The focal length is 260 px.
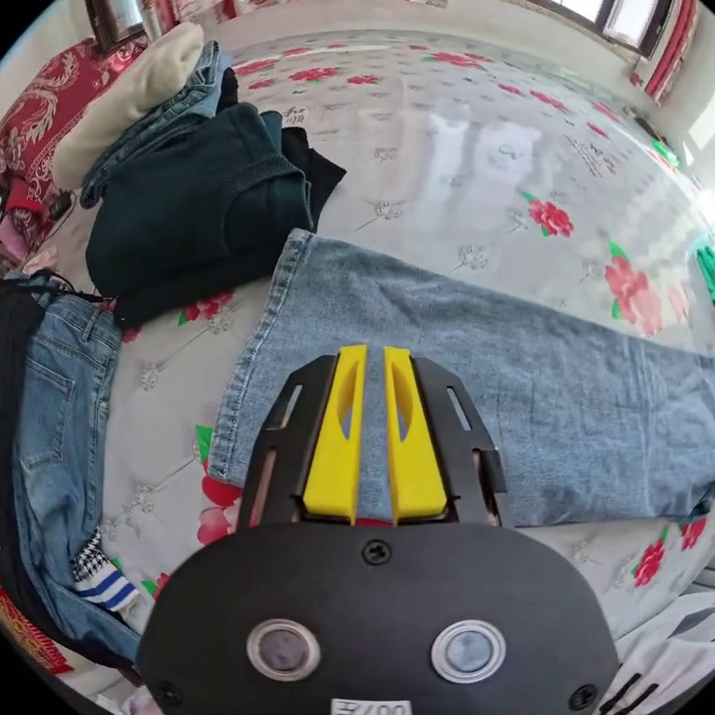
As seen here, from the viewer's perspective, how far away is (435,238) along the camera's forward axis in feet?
0.917

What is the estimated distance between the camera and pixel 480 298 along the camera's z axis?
25.0 centimetres

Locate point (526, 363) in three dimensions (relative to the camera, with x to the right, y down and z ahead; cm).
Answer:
(17.2, 0.7, 23.3)

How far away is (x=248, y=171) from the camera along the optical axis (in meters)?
0.207

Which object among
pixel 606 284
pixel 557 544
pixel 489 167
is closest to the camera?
pixel 557 544

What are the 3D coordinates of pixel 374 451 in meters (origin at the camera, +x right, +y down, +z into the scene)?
(0.013, 0.078, 0.211)

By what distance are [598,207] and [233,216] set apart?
575 millimetres

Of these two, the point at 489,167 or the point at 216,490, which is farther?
the point at 489,167

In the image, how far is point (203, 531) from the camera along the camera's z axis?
0.678 ft

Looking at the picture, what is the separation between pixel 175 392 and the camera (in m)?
0.249

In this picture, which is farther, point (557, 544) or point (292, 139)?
point (292, 139)

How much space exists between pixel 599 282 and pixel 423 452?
384 millimetres

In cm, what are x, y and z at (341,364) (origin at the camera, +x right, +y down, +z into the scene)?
(-0.7, 0.3, 10.8)

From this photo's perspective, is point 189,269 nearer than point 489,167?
Yes

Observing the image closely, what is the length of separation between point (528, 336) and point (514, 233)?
146 millimetres

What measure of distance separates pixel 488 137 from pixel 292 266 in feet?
1.486

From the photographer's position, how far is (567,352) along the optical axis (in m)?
0.232

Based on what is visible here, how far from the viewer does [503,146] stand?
335 millimetres

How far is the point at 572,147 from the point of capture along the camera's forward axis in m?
0.348

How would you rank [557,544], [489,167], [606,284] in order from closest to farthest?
[557,544] → [606,284] → [489,167]

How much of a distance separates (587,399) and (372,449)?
0.241 metres

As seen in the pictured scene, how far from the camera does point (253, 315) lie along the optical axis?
0.266 m

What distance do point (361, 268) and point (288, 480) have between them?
21.9 centimetres
